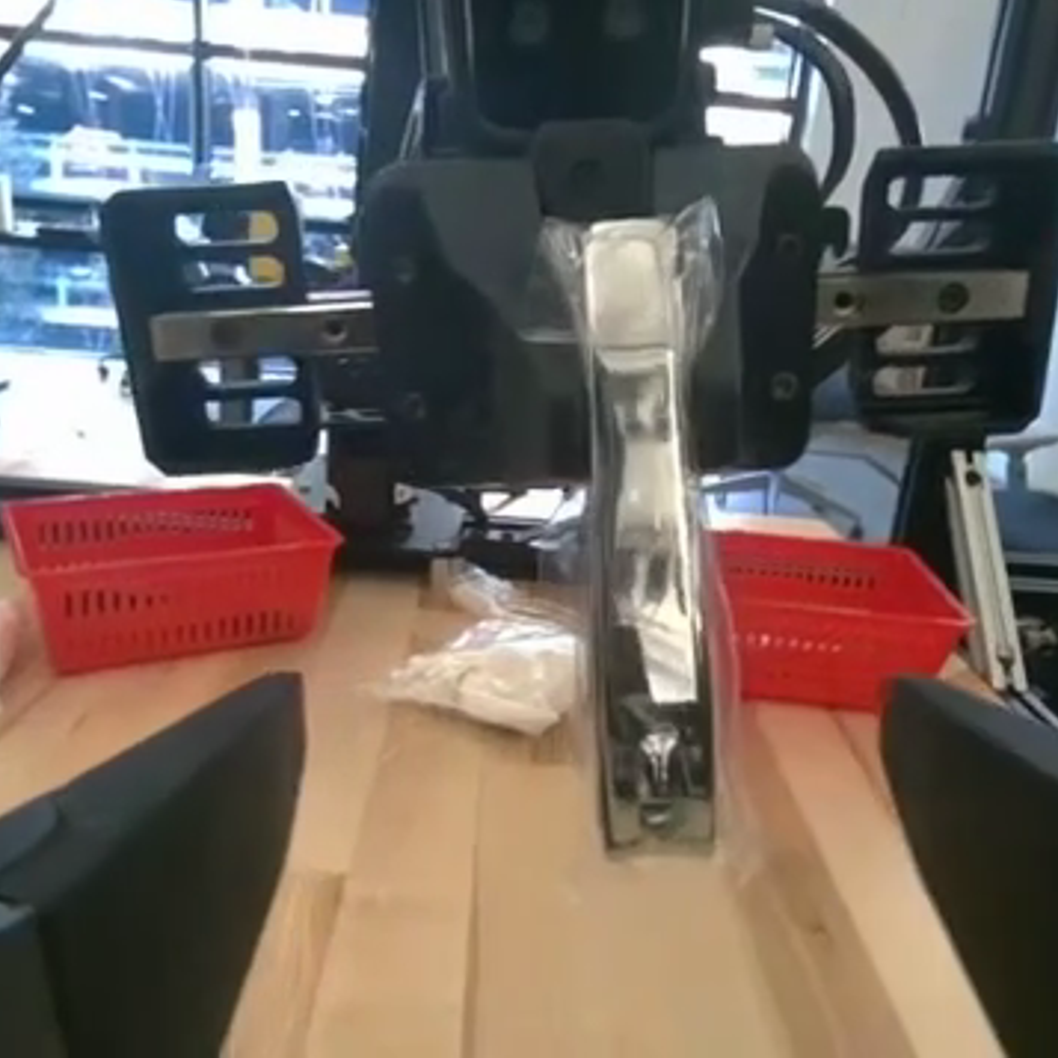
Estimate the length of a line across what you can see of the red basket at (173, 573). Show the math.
Real span ≈ 13.9 cm
Opposite edges: (32, 589), (329, 556)
Span in the image = sqrt((329 - 32)^2 + (589 - 556)^2) = 299 px
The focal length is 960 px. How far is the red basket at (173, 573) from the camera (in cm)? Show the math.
Distance from the camera = focal length * real span / span in the image = 960 * 13.9 / 299 = 44.6 cm
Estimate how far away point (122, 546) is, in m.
0.530
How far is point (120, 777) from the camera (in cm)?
7.3
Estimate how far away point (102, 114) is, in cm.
404.1
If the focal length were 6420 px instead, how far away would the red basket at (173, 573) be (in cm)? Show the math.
Distance from the camera = focal length * real span / span in the image = 6420 * 13.9 / 299 = 298.5 cm
